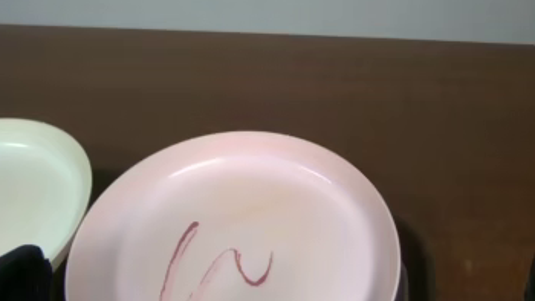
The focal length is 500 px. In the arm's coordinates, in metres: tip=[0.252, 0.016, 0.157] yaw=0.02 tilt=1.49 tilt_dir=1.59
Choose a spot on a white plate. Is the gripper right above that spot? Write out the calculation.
White plate: at (233, 255)
Going straight down, the gripper lands: below the picture
Offset right in the picture ~ -0.031 m
Offset up in the picture ~ 0.143 m
Picture right, in the arm's axes = (cos(yaw), sin(yaw)) = (cos(0.02), sin(0.02)) = (1.000, 0.020)
Picture up, in the arm's axes = (-sin(yaw), cos(yaw)) = (-0.020, 1.000)
Move = offset right * picture right + offset up * picture up = -0.031 * (1.000, 0.020) + 0.143 * (-0.020, 1.000) = (-0.034, 0.142) m
New position = tip + move = (0.252, 0.016) + (-0.034, 0.142) = (0.218, 0.158) m
Length of the move = sqrt((-0.034)**2 + 0.142**2) = 0.146 m
Lined up (within 0.02 m)? 0.146 >= 0.02, so no
